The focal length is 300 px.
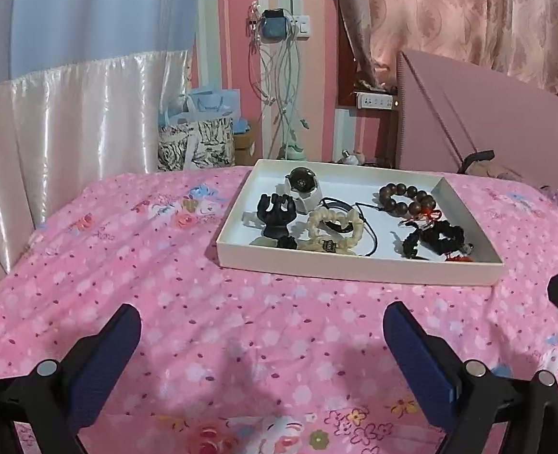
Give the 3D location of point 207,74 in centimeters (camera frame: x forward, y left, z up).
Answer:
(100.7, 26.5, 58.3)

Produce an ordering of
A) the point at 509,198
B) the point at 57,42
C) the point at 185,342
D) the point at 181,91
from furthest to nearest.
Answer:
the point at 181,91 > the point at 509,198 > the point at 57,42 > the point at 185,342

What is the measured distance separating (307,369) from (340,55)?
1.090 metres

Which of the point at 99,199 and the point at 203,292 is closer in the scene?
the point at 203,292

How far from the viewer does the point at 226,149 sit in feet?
2.514

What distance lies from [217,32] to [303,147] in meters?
0.571

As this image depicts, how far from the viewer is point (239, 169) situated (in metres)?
0.526

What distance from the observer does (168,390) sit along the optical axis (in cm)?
19.0

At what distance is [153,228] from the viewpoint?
0.344m

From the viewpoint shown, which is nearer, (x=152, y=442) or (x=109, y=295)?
(x=152, y=442)

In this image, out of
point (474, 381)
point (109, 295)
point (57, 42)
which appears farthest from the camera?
point (57, 42)

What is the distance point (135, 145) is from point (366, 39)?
0.877 metres

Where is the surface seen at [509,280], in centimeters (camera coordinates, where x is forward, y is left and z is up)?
(28.6, -29.1, -6.7)

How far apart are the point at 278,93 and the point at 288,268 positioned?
0.931 m

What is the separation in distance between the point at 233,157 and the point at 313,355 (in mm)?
696

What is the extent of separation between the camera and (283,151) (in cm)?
114.3

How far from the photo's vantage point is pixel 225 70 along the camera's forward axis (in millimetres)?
1001

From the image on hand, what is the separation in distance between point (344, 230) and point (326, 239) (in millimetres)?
30

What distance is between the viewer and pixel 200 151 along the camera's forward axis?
0.739 m

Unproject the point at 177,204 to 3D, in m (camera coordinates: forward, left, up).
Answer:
(0.386, 0.138, 0.030)

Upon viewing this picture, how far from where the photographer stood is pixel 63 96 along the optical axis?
0.356 meters

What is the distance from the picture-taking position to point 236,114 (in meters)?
1.025

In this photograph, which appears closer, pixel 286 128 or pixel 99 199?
pixel 99 199
